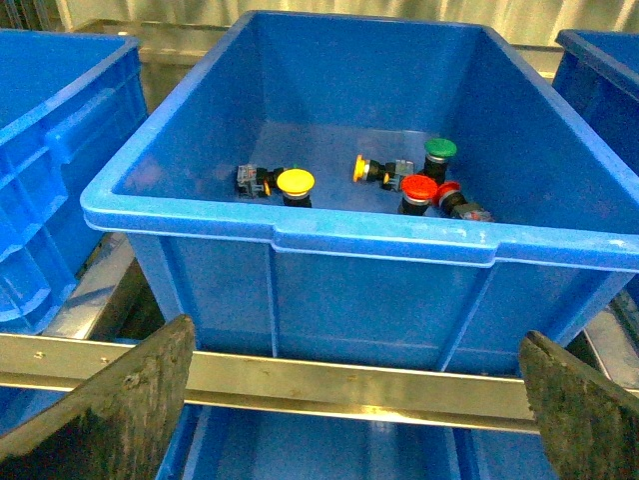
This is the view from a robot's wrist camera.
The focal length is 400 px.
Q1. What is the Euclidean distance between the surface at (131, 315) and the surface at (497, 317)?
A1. It's about 32.4 cm.

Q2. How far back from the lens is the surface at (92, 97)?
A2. 40.0 cm, roughly.

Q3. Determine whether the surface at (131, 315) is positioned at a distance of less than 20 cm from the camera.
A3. No.

